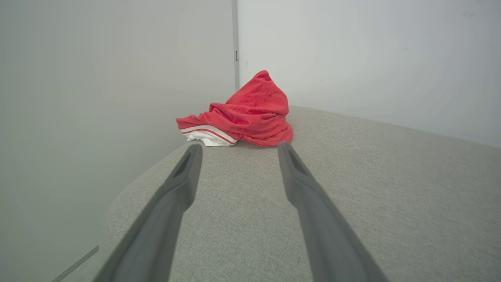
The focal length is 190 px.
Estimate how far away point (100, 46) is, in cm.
39.5
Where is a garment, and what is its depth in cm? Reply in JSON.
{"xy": [247, 118], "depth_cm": 32.6}
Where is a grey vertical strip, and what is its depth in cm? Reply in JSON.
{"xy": [235, 53], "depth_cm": 77.9}
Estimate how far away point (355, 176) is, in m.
0.281
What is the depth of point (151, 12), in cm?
47.1
